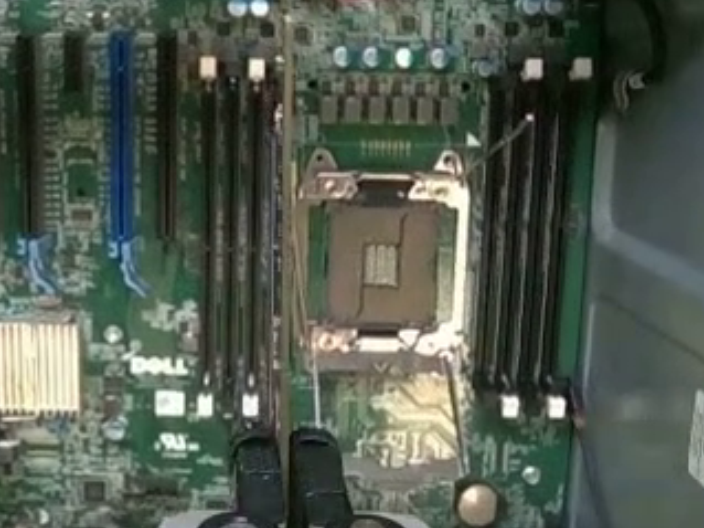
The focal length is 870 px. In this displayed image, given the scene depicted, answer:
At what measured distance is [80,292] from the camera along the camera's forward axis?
386 millimetres

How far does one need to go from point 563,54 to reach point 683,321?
0.425ft

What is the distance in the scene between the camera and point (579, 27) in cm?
38.7

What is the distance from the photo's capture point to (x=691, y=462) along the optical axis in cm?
31.7

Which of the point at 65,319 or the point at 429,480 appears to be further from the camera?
the point at 429,480

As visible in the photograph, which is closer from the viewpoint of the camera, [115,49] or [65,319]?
[115,49]

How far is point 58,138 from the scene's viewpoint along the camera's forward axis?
370 millimetres

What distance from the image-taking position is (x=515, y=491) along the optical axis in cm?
42.8

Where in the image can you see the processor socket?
(382, 255)

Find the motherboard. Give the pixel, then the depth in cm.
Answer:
(80, 270), 38.4 cm

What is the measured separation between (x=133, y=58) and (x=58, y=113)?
0.042 metres

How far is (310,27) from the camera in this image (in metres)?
0.373

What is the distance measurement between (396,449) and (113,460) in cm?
13.2

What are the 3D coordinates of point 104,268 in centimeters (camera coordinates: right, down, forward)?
(-11.2, 0.2, 38.5)

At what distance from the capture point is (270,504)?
12.8 centimetres

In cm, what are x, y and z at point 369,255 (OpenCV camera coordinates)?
(0.7, -0.4, 39.5)

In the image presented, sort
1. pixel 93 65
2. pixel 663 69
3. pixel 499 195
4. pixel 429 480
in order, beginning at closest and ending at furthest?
pixel 663 69
pixel 93 65
pixel 499 195
pixel 429 480

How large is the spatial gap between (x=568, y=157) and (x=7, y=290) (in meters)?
0.258

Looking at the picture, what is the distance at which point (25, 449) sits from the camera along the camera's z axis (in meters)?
0.399
